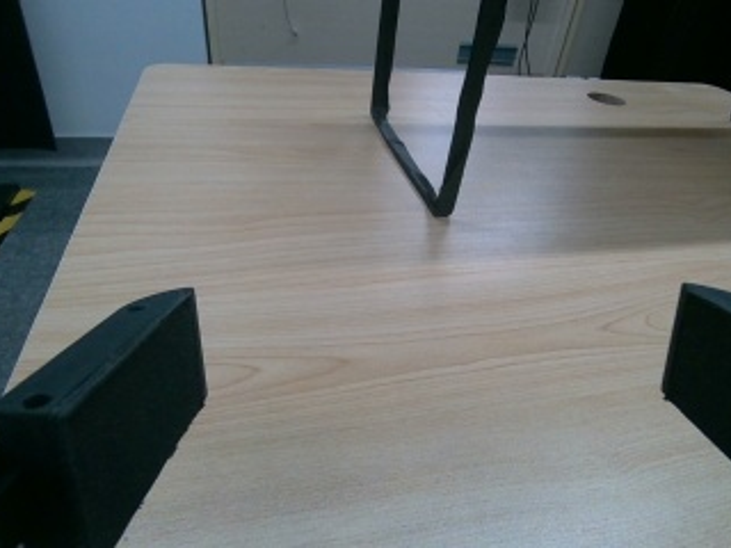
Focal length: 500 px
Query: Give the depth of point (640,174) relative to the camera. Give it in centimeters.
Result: About 47.3 cm.
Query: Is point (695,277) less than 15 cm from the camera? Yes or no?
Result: No.
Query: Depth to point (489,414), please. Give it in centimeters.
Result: About 22.0 cm.
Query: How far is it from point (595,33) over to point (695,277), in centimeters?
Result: About 180.8 cm.
